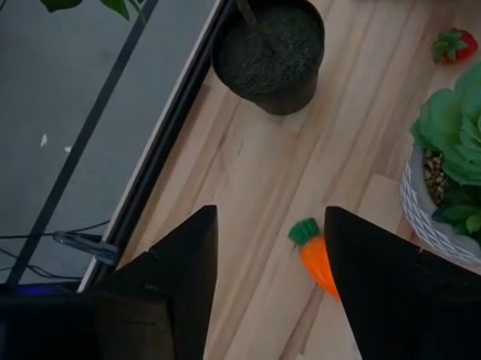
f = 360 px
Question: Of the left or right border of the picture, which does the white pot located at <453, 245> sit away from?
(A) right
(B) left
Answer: (B) left

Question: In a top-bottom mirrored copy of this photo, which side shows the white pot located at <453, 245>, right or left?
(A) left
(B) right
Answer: (B) right

